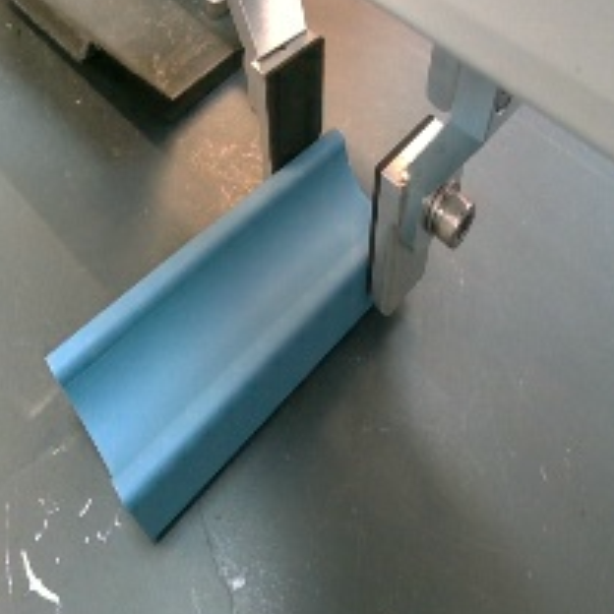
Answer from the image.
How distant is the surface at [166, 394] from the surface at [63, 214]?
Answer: Approx. 7.4 cm
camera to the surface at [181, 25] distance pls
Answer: Approx. 20.1 cm
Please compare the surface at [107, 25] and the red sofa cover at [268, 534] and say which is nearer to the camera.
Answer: Not visible
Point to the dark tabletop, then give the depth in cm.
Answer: [512, 506], 12.4 cm
